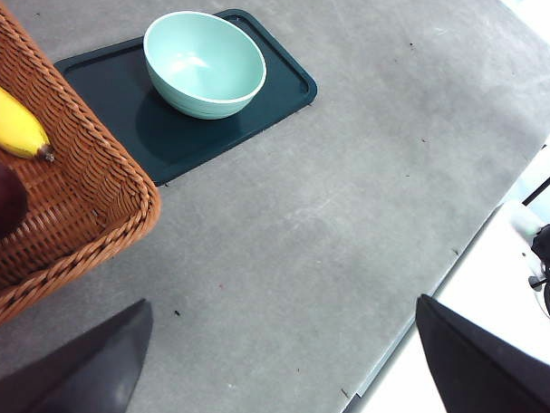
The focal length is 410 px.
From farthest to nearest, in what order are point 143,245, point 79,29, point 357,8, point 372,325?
point 357,8, point 79,29, point 372,325, point 143,245

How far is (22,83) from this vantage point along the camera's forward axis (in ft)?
1.16

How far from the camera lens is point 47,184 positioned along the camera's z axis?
0.35 meters

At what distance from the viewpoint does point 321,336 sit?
373 millimetres

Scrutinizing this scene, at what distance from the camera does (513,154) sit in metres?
0.61

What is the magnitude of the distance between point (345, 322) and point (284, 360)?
0.07m

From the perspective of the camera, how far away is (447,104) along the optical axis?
613mm

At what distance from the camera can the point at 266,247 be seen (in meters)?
0.40

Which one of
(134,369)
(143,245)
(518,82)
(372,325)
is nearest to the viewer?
(134,369)

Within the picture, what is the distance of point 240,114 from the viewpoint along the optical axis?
46.7 centimetres

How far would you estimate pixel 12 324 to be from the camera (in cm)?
30.1

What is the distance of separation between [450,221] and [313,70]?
263mm

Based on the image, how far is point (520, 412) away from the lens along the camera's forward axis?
7.4 cm

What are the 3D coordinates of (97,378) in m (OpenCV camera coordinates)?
(-0.040, 0.039, 0.094)

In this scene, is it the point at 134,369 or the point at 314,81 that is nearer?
the point at 134,369

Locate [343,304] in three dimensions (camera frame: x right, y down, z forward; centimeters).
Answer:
(6.7, 9.5, 39.5)

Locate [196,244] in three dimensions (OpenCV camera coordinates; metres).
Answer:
(-0.072, 0.034, 0.376)

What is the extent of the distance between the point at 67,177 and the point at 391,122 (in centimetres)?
39.6

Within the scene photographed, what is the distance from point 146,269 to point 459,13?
0.74 meters

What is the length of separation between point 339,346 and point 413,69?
45.0cm

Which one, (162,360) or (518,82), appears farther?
(518,82)

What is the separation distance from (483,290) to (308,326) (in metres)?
0.22
